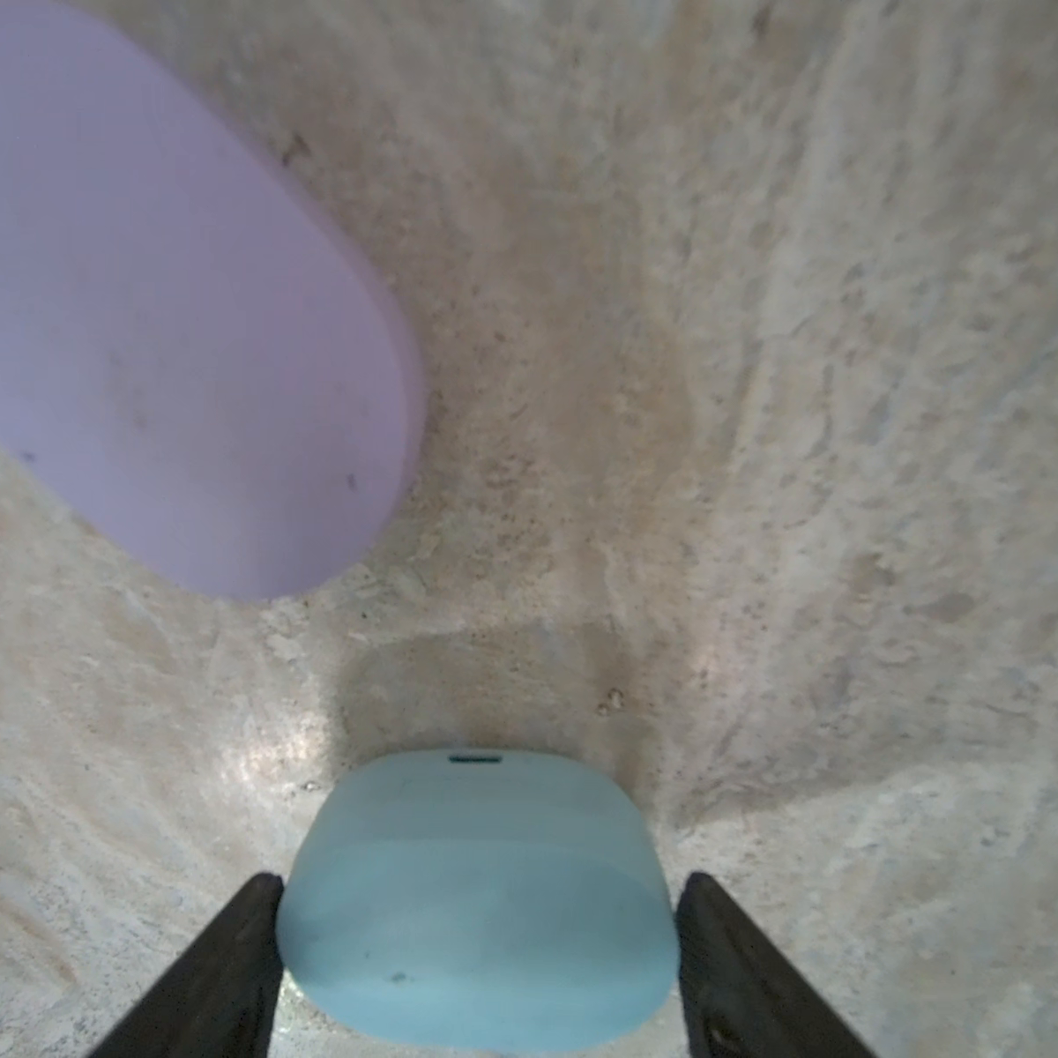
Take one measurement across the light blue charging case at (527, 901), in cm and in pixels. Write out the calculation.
Actual span ≈ 5.6 cm
Edge pixels: (284, 895), (670, 906)
Span in the image = √((670 − 284)² + (906 − 895)²) = 386 px
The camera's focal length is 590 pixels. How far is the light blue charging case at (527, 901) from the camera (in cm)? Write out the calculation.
Depth = focal length × actual span / span in the image = 590 × 5.6 / 386 = 8.6 cm
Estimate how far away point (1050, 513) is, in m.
0.082
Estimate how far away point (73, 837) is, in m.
0.118
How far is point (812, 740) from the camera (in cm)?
9.7
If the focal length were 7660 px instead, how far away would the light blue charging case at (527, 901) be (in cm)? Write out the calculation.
Depth = focal length × actual span / span in the image = 7660 × 5.6 / 386 = 111.1 cm
